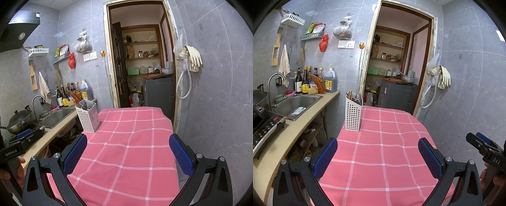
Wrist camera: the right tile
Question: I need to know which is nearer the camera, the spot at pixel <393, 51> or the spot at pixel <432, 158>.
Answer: The spot at pixel <432, 158>

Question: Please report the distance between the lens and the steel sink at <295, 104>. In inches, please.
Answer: 27.0 inches

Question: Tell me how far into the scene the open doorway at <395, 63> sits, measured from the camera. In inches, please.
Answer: 83.9 inches

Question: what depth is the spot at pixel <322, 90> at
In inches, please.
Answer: 31.6 inches

